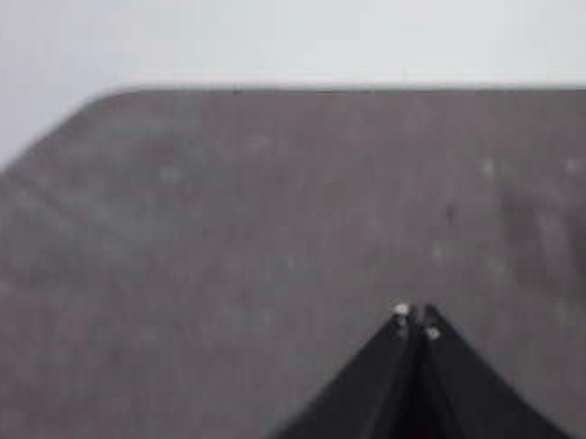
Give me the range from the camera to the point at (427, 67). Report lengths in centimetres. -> 76.9cm.
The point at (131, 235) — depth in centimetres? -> 53.9cm.
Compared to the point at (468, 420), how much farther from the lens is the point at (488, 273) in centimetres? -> 36.8cm.
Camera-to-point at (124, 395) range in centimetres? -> 39.7cm.
